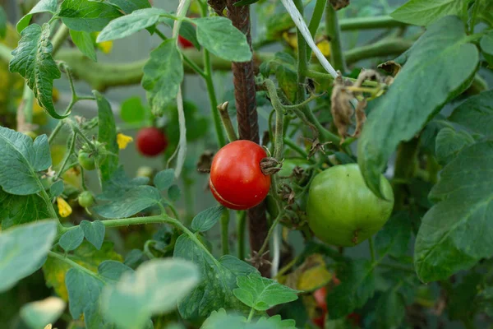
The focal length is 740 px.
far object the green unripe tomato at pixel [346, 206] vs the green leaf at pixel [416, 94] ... The green unripe tomato.
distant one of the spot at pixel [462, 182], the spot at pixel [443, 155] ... The spot at pixel [443, 155].
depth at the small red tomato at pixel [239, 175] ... 21 inches.
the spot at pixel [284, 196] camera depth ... 23 inches.
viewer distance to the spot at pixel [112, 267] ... 20 inches.
